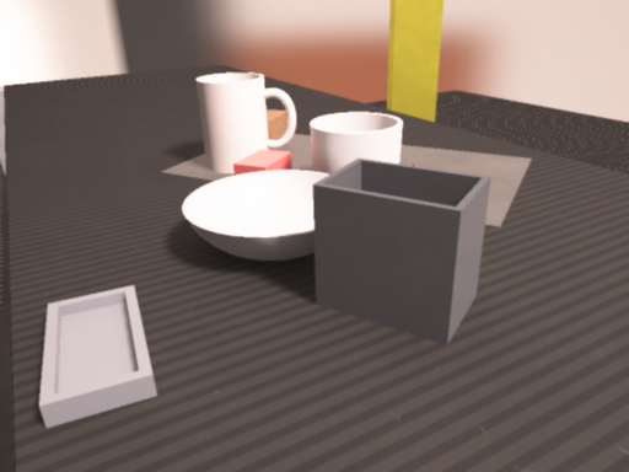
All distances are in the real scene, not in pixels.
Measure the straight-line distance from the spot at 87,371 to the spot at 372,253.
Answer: approximately 6.8 in
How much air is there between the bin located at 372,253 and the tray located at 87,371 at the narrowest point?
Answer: approximately 4.4 in
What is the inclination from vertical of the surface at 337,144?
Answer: approximately 1°
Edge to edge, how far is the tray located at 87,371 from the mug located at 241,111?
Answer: approximately 11.1 in
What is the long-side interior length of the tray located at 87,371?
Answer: approximately 3.4 in
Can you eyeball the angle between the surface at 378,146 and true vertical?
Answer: approximately 1°
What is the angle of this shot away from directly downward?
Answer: approximately 65°
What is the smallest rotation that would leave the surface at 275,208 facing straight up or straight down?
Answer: approximately 36°
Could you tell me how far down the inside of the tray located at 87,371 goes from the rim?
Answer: approximately 0.3 in
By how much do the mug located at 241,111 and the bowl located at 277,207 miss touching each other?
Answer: approximately 4.9 in
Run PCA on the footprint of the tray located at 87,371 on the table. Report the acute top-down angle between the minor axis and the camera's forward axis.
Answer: approximately 67°
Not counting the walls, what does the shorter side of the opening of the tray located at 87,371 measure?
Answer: approximately 1.6 in
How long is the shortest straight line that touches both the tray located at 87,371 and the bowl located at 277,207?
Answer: approximately 2.4 in
